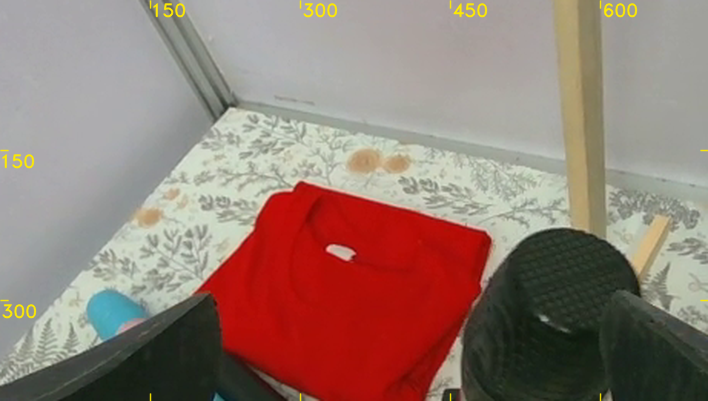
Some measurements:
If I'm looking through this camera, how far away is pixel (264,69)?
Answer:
0.824 m.
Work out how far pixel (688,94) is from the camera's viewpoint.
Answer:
0.529 m.
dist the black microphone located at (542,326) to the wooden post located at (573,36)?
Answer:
0.168 m.
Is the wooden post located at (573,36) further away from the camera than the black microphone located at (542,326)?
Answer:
Yes.
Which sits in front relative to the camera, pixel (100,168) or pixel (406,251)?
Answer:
Pixel (406,251).
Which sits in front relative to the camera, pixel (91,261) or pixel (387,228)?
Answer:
Pixel (387,228).
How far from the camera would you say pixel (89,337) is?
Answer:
0.684 m.
